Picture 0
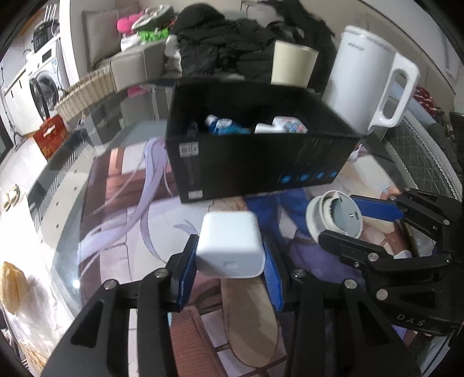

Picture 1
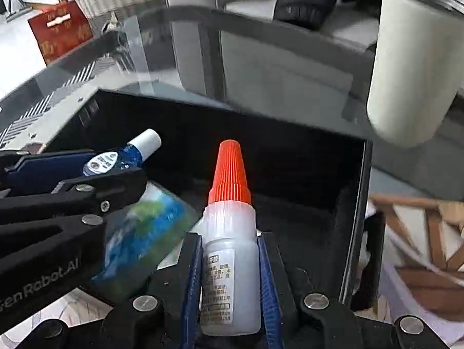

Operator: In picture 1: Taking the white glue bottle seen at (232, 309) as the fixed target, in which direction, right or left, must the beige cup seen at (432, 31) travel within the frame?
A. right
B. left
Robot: B
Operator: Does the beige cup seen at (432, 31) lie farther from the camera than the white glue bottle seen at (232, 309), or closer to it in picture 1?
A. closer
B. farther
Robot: B
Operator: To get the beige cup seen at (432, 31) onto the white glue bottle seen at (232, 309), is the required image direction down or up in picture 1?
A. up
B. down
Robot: B
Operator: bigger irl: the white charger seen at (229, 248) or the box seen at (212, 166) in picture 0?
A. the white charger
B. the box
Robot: B
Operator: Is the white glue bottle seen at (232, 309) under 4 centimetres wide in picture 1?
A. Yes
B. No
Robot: A
